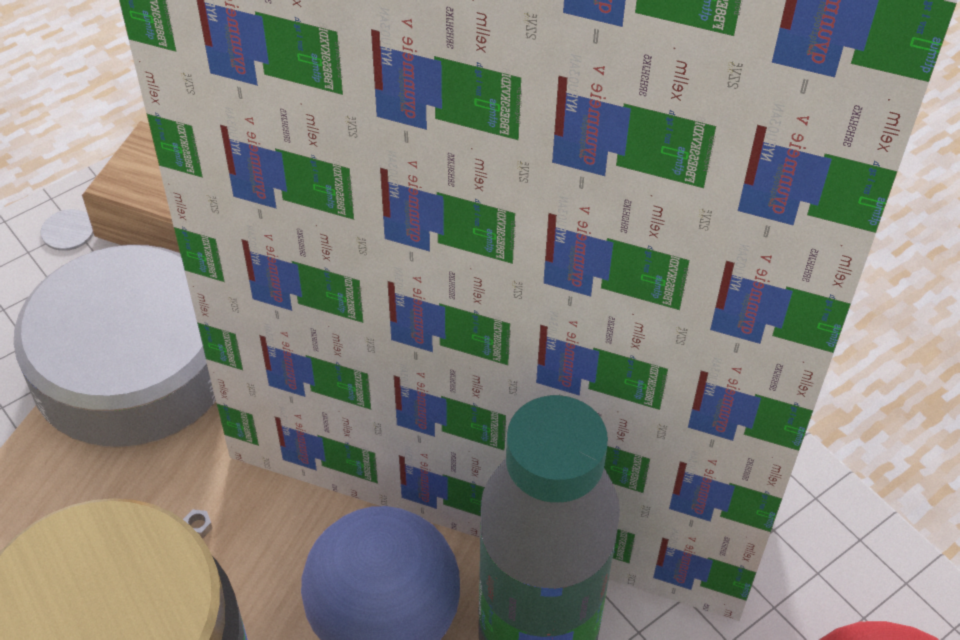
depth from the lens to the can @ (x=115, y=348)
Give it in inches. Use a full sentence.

The camera sees the can @ (x=115, y=348) at a depth of 21.8 in.

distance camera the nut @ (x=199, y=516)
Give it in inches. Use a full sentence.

Looking through the camera, the nut @ (x=199, y=516) is about 21.4 in away.

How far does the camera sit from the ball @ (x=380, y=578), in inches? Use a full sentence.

The distance from the camera to the ball @ (x=380, y=578) is 18.5 in.

